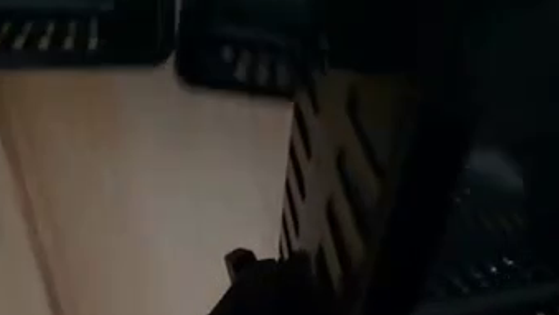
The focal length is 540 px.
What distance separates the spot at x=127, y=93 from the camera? About 19.5 cm from the camera.
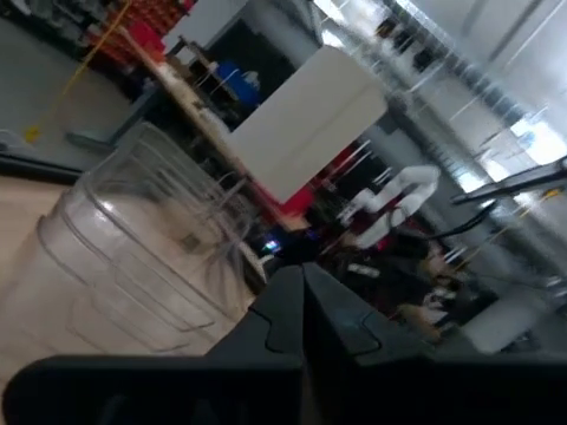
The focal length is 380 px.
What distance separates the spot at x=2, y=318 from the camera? About 23.8 cm from the camera.
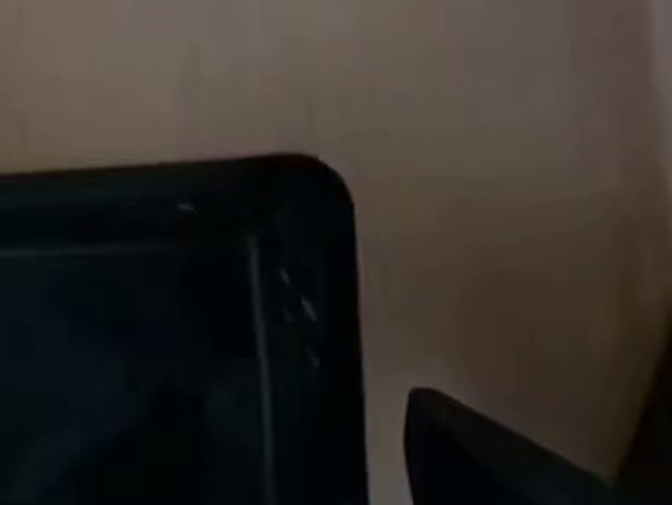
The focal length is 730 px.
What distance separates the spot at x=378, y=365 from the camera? About 14.2 cm from the camera.
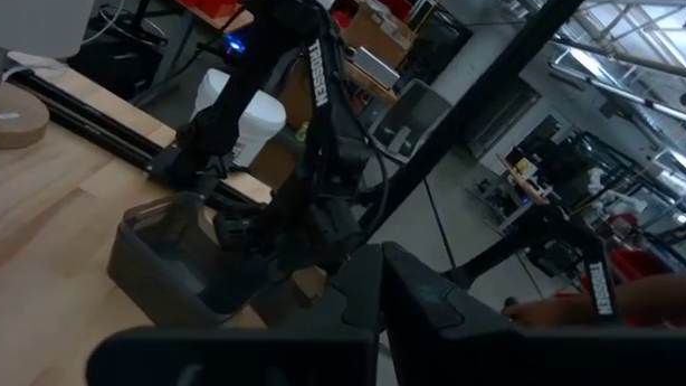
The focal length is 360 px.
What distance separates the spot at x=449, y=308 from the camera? About 6.5 cm from the camera.
